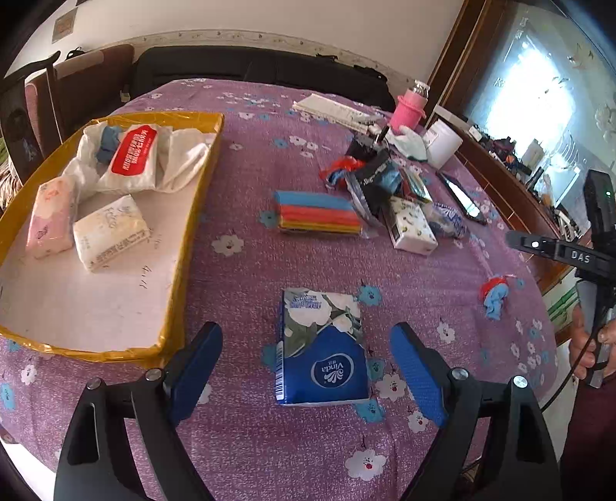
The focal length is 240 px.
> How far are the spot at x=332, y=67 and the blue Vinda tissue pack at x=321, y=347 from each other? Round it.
172 centimeters
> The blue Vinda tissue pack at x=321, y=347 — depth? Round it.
13 centimeters
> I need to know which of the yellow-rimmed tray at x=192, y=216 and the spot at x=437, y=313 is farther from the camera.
The spot at x=437, y=313
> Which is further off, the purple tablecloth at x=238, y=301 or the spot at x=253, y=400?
The purple tablecloth at x=238, y=301
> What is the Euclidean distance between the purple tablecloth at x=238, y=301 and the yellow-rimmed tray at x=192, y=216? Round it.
7 centimeters
